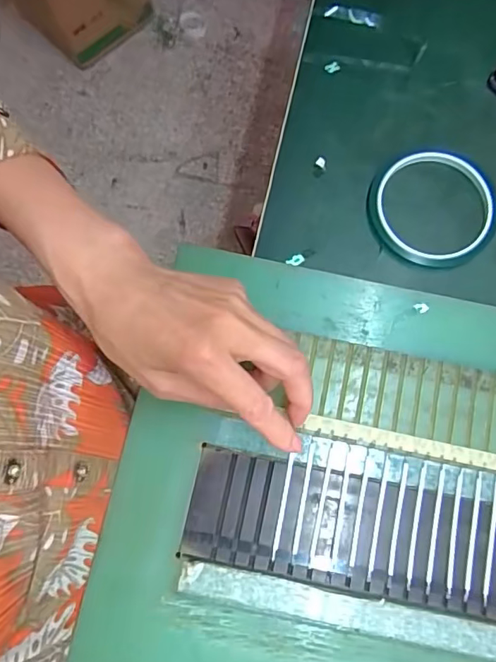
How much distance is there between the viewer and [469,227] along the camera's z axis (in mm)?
339

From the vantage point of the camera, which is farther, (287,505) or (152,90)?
(152,90)

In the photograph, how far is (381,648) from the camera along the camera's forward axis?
0.284 metres

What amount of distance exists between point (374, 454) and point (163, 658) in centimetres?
17.4

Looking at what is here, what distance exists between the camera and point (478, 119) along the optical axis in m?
0.364

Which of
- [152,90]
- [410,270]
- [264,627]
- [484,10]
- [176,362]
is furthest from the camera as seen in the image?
[152,90]

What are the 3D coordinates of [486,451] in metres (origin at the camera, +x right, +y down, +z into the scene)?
(0.152, 0.077, 0.302)

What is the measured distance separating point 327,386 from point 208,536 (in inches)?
4.69

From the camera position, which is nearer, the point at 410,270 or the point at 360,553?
the point at 360,553

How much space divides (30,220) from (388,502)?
10.67 inches

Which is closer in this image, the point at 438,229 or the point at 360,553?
the point at 360,553

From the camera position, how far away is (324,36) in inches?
15.15

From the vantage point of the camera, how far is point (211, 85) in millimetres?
1224

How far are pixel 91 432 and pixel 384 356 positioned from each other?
20.7cm

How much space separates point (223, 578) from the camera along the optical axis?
30.0 centimetres

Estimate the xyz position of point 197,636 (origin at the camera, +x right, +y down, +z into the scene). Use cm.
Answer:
(-3.0, 18.1, 29.2)

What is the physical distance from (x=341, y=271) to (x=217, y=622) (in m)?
0.235

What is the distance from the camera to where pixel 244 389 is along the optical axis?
0.258 metres

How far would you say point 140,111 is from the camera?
4.024 feet

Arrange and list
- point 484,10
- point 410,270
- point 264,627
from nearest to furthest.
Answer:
1. point 264,627
2. point 410,270
3. point 484,10

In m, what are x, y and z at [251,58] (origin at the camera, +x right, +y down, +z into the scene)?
(0.012, -0.664, 1.237)

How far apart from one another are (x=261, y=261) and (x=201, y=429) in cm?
12.0

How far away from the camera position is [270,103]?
120.6cm
